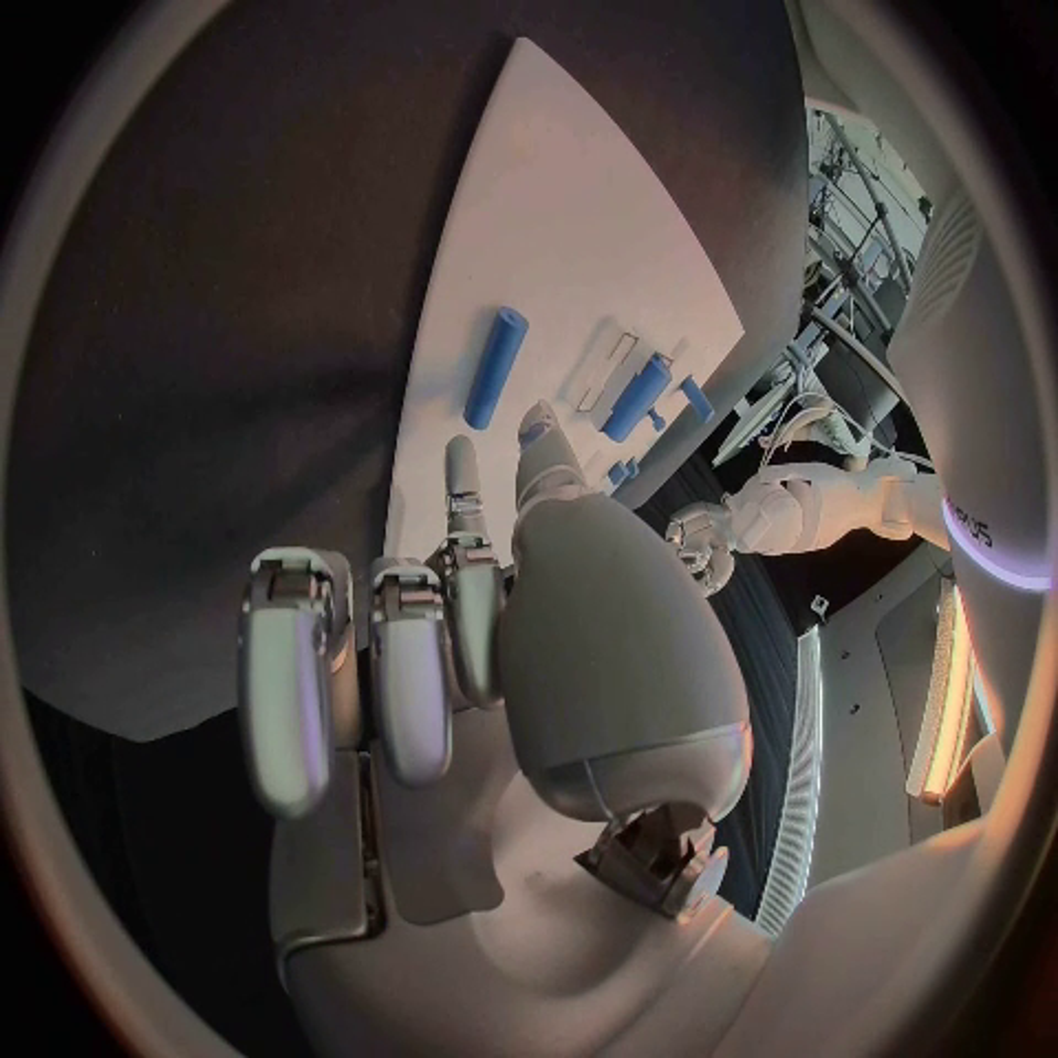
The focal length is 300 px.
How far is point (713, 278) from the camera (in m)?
0.17
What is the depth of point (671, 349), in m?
0.21
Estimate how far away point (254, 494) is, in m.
0.11
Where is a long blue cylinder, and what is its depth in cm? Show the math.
Location: (497, 366)
Edges: (471, 424), (516, 312)
Apparent span = √((516 − 471)² + (424 − 312)²) = 121 px
Physical span ≈ 4.8 cm
Depth = focal length × physical span / apparent span = 300 × 4.8 / 121 = 11.9 cm
